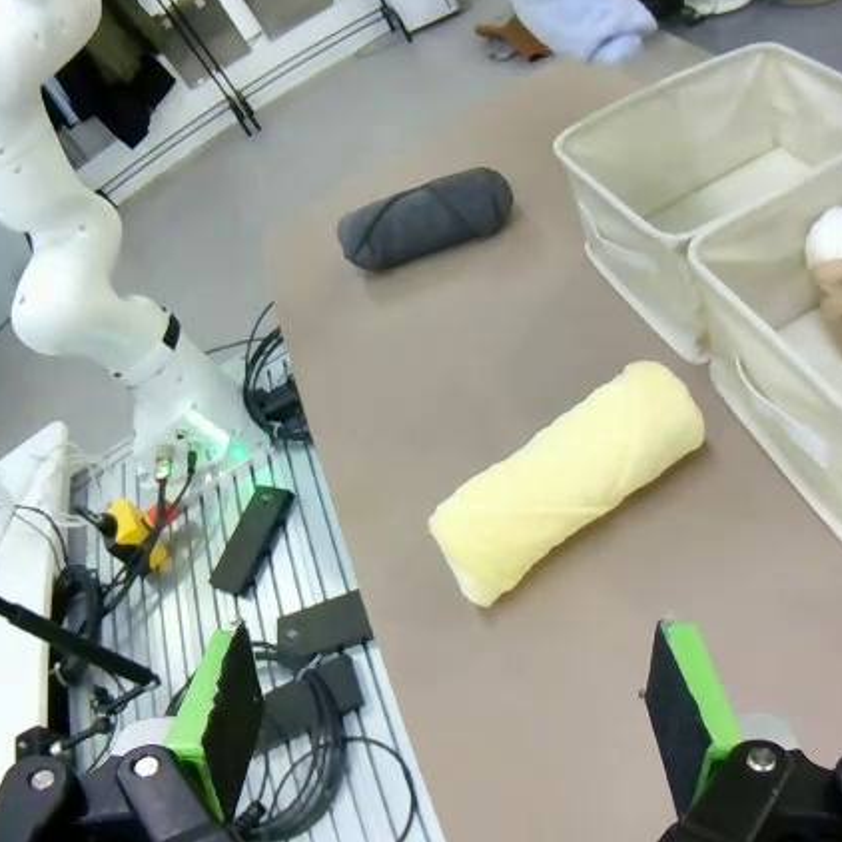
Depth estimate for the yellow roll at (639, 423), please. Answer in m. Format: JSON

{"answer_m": 0.513}

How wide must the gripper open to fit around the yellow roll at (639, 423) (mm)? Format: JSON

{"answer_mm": 75}

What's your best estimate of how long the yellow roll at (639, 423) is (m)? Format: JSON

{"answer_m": 0.218}

